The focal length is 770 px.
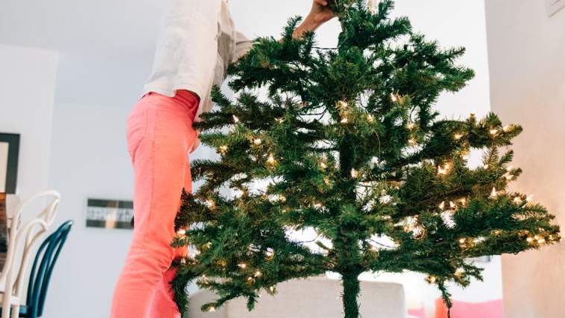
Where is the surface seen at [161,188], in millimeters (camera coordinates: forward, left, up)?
(1835, 290, -70)

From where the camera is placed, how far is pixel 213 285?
5.66 ft

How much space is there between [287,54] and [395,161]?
1.15 feet

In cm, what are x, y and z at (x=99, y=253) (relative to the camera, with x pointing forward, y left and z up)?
(671, 161, -83)

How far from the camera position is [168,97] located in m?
1.93

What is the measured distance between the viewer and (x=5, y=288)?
2.94 meters

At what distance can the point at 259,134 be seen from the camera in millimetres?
1672

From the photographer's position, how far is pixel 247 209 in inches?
65.1

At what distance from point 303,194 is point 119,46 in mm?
4436

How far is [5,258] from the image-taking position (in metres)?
3.21

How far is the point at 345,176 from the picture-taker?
1755mm

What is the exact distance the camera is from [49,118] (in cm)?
568

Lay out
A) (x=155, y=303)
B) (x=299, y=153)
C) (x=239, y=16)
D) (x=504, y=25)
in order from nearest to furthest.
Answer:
1. (x=299, y=153)
2. (x=155, y=303)
3. (x=504, y=25)
4. (x=239, y=16)

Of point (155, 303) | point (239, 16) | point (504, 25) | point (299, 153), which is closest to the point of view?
point (299, 153)

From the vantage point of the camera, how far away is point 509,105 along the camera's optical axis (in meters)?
2.34

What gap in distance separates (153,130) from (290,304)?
1531 mm

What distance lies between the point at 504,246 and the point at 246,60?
2.38 ft

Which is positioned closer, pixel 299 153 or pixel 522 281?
pixel 299 153

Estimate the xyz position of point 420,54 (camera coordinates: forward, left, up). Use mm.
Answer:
(1811, -324, 244)

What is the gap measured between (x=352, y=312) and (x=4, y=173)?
4.32 meters

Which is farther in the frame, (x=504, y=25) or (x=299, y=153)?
(x=504, y=25)

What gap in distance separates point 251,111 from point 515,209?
2.06 ft
